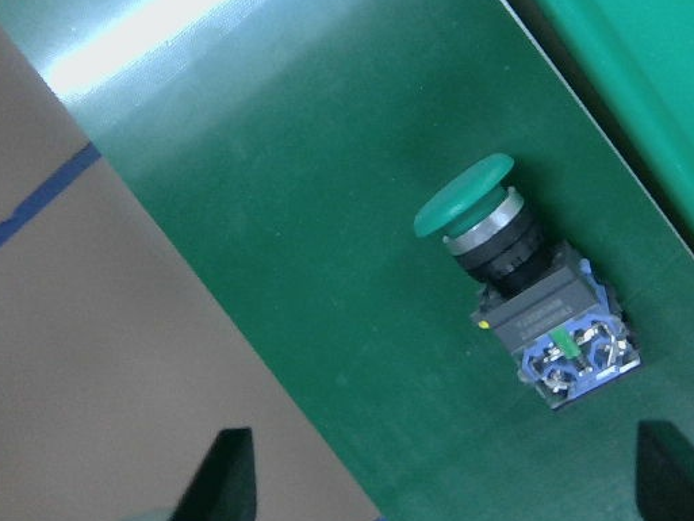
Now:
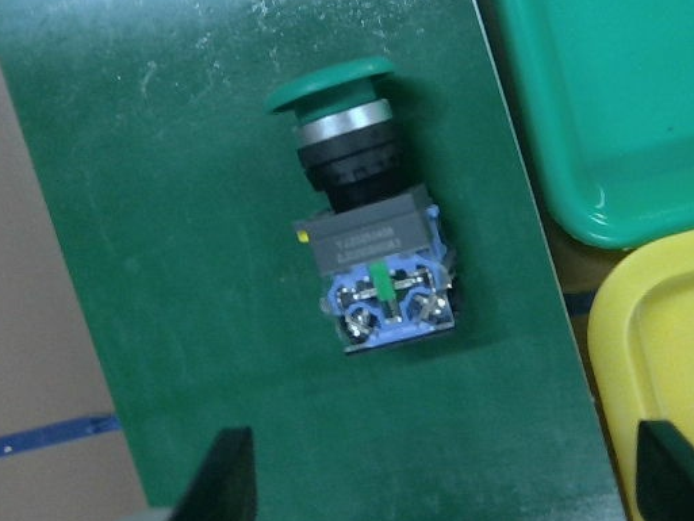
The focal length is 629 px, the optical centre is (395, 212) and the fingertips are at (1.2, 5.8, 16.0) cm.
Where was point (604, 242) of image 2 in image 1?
out of view
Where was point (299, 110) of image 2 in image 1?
[448, 227]
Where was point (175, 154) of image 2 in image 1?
[344, 280]
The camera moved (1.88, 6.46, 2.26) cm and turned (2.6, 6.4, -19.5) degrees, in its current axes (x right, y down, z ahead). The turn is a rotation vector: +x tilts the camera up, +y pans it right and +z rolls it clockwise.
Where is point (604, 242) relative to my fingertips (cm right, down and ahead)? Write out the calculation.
In image 1: out of view, so can't triangulate
Depth ~ 22.8 cm
Right of the camera = (x - centre x) * depth / focal length = (604 - 395) * 22.8 / 629 = 7.6 cm
Down from the camera = (y - centre y) * depth / focal length = (242 - 212) * 22.8 / 629 = 1.1 cm
From the fingertips = (right, down, depth) - fingertips = (7.6, 1.1, 22.8) - (1.2, 5.8, 16.0) = (6.4, -4.7, 6.8) cm
If I closed now, would that point be between the fingertips? no
